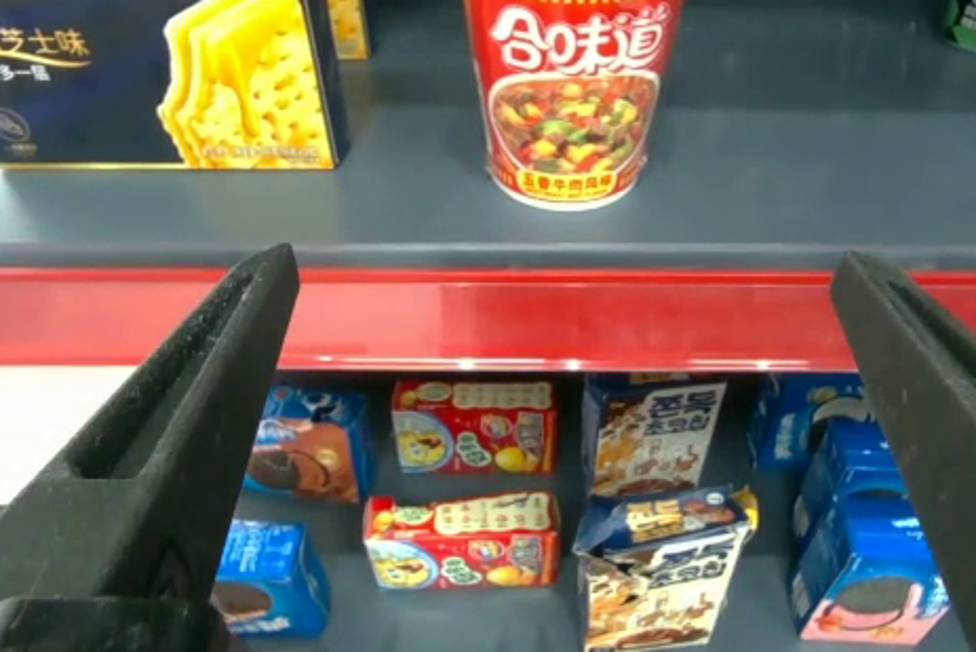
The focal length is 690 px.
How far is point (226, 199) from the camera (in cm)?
29.3
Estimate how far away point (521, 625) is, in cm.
56.4
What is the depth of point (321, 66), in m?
0.285
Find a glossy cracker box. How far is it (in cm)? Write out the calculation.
Position in the image: (475, 427)
Opposite edges: (395, 426), (555, 426)
Size in pixels = 555 - 395 = 160 px
Actual size ~ 14.7 cm
Distance from the camera = focal length * actual size / size in pixels = 690 * 14.7 / 160 = 63.4 cm
